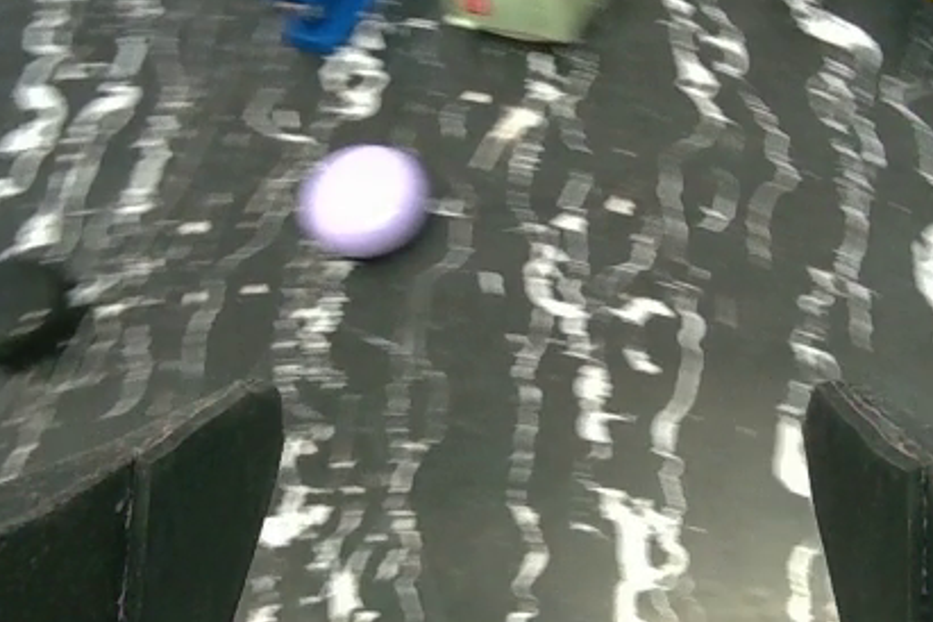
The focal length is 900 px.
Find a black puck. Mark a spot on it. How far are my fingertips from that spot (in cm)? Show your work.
Where the fingertips would meet: pixel (543, 397), depth: about 14.9 cm
Black puck: pixel (17, 316), depth: about 36.2 cm
Forward = object depth - fingertip depth = 36.2 - 14.9 = 21.3 cm
Right of the fingertips: about -22.7 cm
Down from the fingertips: about -0.9 cm
Straight-line distance = sqrt(forward^2 + right^2 + down^2) = sqrt(21.3^2 + (-22.7)^2 + (-0.9)^2) = 31.1 cm
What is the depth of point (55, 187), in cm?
42.0
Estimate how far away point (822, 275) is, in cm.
33.0
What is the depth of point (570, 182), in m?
0.37
